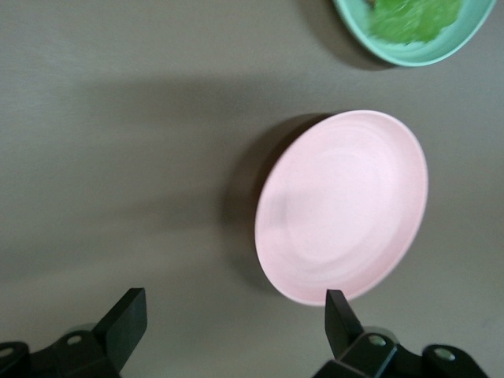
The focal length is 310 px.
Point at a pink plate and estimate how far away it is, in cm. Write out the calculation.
Position in the image: (343, 198)
Edge pixels: (287, 297), (394, 118)
Apparent size = sqrt((394 - 287)^2 + (297 - 118)^2) = 209 px
Physical size: about 19.8 cm
Depth = focal length * physical size / apparent size = 310 * 19.8 / 209 = 29.4 cm
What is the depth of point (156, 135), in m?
0.24
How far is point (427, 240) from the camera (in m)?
0.40
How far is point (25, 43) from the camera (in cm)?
19.9
